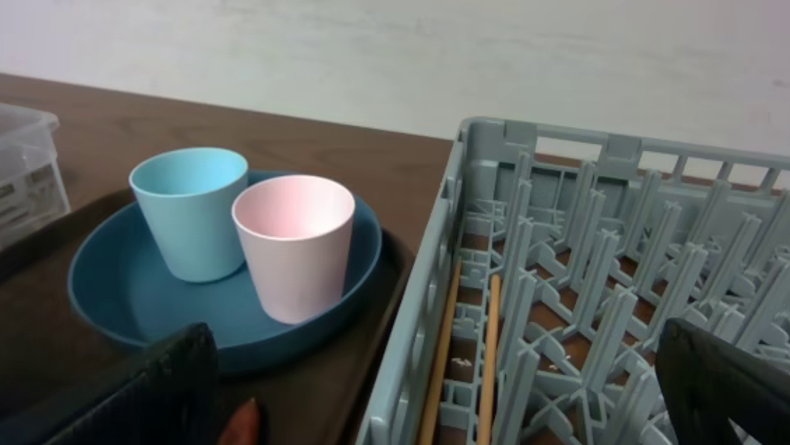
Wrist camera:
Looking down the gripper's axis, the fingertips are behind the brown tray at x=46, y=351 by 5.6 inches.
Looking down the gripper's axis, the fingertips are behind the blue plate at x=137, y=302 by 7.0 inches.
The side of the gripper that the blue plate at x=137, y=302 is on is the left.
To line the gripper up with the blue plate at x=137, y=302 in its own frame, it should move 7.9 inches to the left and 5.0 inches down.
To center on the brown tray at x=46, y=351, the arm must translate left.
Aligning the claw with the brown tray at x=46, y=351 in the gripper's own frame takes 9.4 inches to the left and 5.3 inches down.
